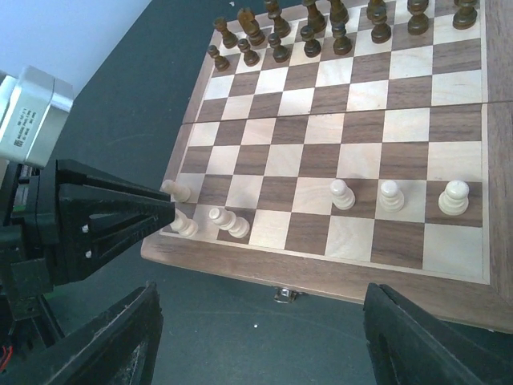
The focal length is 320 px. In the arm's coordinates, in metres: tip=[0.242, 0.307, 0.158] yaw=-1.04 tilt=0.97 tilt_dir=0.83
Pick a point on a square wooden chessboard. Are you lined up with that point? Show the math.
Square wooden chessboard: pixel (397, 110)
Where the gripper would land, going straight down: (346, 326)
Error right in the picture ~ 0.062 m
Error up in the picture ~ 0.148 m
Picture right, in the arm's axes = (cos(yaw), sin(yaw)) = (cos(-1.04), sin(-1.04)) = (0.506, -0.862)
Picture up, in the arm's axes = (-sin(yaw), cos(yaw)) = (0.862, 0.506)
Move = error right * picture right + error up * picture up = 0.062 * (0.506, -0.862) + 0.148 * (0.862, 0.506) = (0.159, 0.021) m
Target = tip + move = (0.242, 0.307) + (0.159, 0.021) = (0.401, 0.328) m
Length of the move = sqrt(0.159**2 + 0.021**2) = 0.160 m
Lined up (within 0.02 m)? 0.160 >= 0.02, so no
